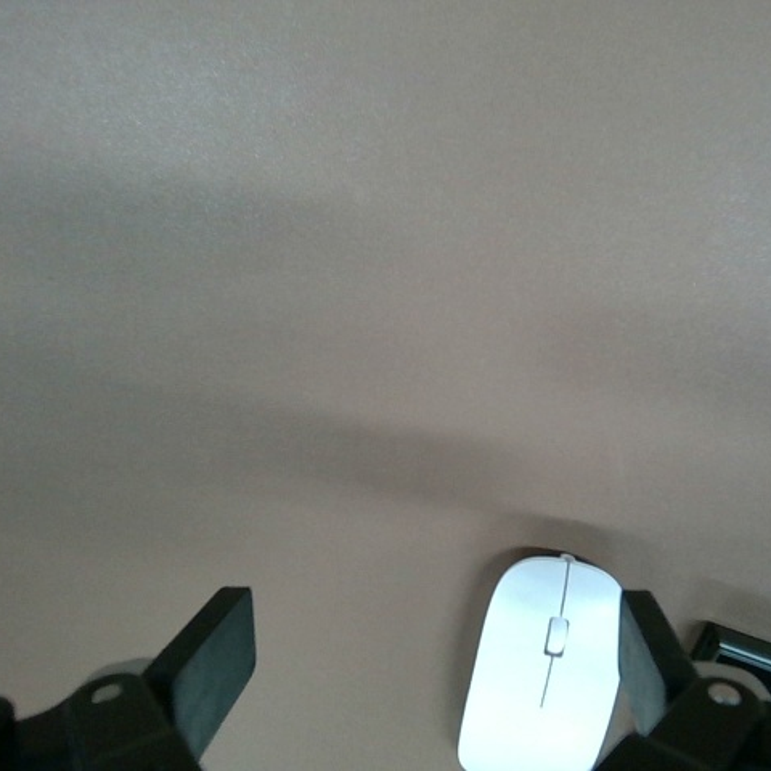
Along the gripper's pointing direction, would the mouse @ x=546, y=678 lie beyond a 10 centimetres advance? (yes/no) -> No.
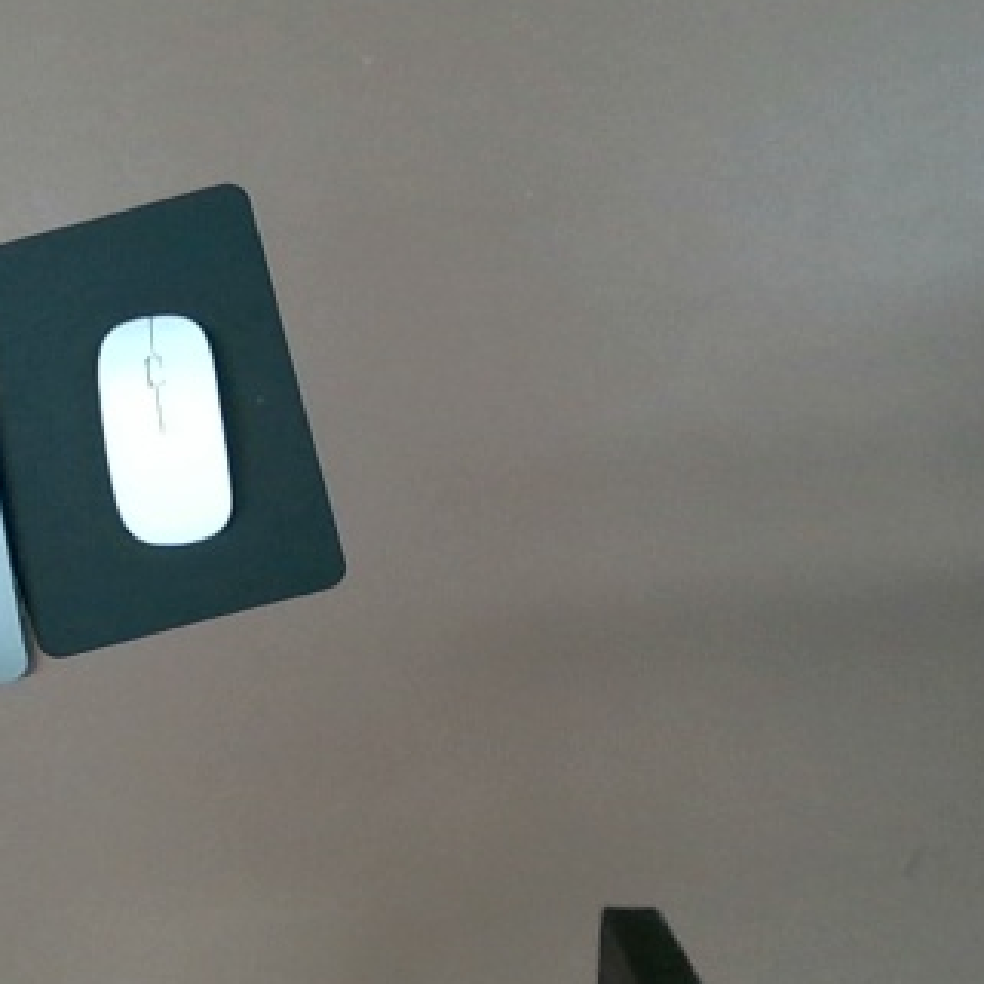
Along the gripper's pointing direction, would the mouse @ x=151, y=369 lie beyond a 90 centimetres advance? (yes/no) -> No.
